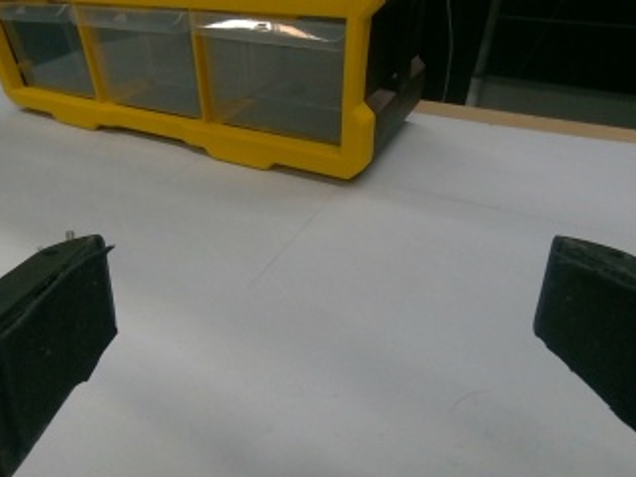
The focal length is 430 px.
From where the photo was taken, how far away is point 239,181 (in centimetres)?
31.7

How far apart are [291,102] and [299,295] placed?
14.8 cm

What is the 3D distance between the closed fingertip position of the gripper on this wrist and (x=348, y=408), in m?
0.08

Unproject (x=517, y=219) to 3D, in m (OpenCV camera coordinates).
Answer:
(0.124, -0.012, 0.279)

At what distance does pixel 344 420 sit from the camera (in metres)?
0.17

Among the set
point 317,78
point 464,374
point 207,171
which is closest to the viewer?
point 464,374

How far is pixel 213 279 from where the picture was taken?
0.751ft

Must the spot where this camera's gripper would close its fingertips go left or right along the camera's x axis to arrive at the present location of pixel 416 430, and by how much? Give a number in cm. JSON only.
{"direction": "right", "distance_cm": 3.6}

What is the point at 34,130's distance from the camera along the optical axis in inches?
15.42

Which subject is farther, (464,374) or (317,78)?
(317,78)

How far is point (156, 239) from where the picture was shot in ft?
0.84

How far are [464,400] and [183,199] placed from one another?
0.21m

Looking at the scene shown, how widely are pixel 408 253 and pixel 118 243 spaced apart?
172 mm

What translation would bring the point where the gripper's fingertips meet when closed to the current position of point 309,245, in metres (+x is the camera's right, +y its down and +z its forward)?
(-0.006, -0.002, 0.143)

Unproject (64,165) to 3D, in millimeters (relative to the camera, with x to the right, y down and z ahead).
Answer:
(-205, -59, 334)

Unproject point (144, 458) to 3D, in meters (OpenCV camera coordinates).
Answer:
(-0.062, 0.079, 0.150)

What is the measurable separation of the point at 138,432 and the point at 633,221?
0.30m

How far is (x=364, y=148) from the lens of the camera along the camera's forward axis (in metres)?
0.28

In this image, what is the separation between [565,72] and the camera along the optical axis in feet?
3.59

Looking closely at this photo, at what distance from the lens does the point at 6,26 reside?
0.38 meters

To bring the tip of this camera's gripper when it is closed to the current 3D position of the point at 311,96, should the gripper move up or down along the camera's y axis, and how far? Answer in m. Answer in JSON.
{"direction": "up", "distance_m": 0.102}

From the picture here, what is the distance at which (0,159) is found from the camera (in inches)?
13.50

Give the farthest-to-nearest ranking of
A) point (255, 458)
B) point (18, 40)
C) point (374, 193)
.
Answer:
point (18, 40) → point (374, 193) → point (255, 458)

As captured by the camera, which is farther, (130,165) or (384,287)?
(130,165)

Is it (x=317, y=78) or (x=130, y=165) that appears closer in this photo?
(x=317, y=78)

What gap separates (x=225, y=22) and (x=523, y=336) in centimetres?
25.2

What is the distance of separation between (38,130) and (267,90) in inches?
9.69
